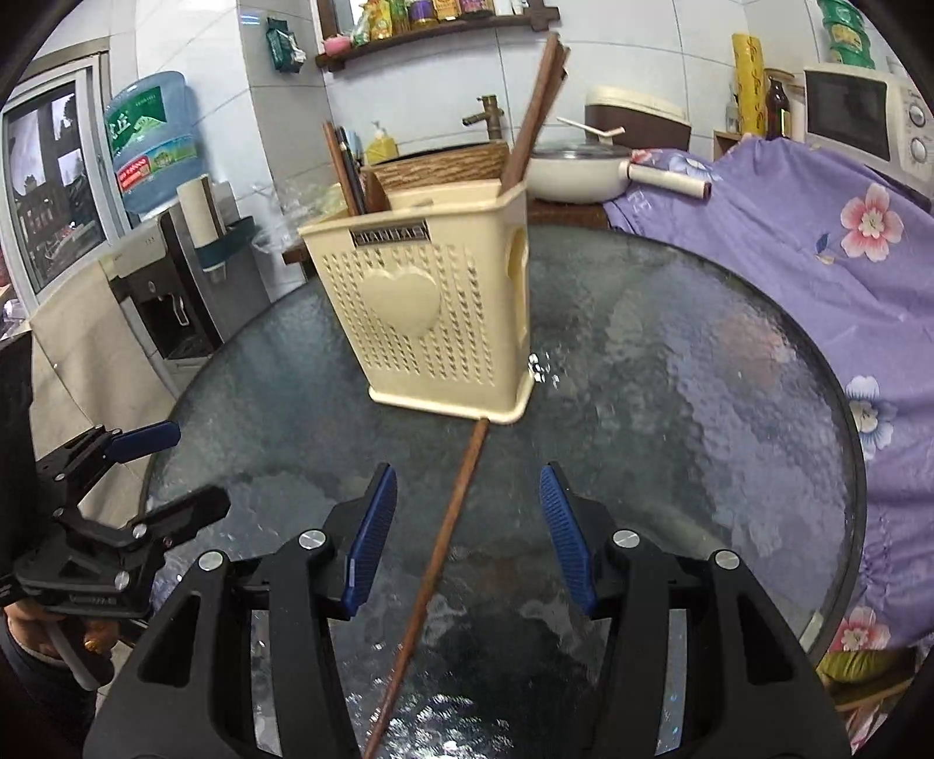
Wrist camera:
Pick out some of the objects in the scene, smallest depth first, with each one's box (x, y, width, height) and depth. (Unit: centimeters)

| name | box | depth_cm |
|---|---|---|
| beige plastic utensil holder | [299, 180, 235, 244] | 20.4 |
| white frying pan | [526, 119, 185, 85] | 61.4 |
| brown wicker basket | [367, 141, 143, 51] | 70.6 |
| brass faucet | [462, 95, 42, 46] | 83.5 |
| yellow soap bottle | [365, 121, 34, 44] | 95.7 |

